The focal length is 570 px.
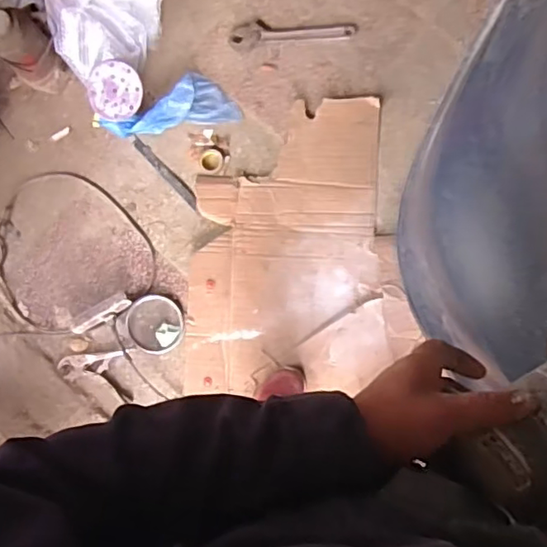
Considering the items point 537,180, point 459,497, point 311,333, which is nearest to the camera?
point 459,497

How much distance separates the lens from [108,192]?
1.464 metres

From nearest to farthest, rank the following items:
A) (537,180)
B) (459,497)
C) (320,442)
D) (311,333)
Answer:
(459,497) → (320,442) → (537,180) → (311,333)

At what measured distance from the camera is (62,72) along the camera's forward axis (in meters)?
1.451

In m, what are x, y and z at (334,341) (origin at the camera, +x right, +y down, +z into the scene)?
(0.128, 0.172, 1.435)

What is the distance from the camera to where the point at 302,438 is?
41.4 cm

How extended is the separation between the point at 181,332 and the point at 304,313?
308mm

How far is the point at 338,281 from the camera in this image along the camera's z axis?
1441 millimetres

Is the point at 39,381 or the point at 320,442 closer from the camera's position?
the point at 320,442

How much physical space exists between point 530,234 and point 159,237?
1.025 m

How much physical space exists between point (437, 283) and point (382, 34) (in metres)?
0.898

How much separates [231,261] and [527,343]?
2.936ft

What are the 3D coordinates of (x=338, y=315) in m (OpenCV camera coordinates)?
(0.137, 0.109, 1.439)

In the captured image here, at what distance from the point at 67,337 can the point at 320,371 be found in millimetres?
660

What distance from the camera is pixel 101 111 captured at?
1433 millimetres

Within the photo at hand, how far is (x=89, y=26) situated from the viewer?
1.359 meters

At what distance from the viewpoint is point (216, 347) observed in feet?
4.770

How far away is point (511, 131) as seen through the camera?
59.2 cm

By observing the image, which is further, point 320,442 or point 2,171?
point 2,171

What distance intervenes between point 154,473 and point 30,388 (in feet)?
4.103

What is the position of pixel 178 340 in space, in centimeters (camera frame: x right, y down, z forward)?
(-25.3, 17.6, 144.6)

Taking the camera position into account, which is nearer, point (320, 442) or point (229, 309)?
point (320, 442)

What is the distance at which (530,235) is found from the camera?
58.8 cm
